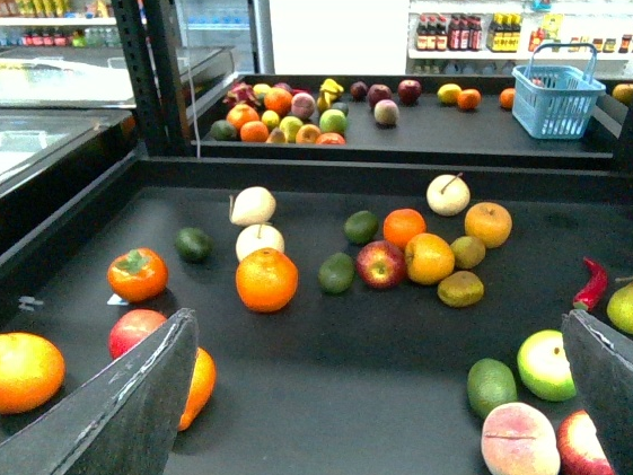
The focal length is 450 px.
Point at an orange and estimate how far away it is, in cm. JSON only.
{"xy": [22, 367], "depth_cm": 53.1}
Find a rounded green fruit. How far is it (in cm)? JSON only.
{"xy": [335, 275], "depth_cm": 73.6}
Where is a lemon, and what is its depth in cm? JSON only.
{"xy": [448, 93], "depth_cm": 170.7}
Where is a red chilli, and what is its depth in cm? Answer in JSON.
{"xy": [589, 296], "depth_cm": 70.3}
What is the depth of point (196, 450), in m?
0.516
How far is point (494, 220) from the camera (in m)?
0.832
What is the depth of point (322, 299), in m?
0.733
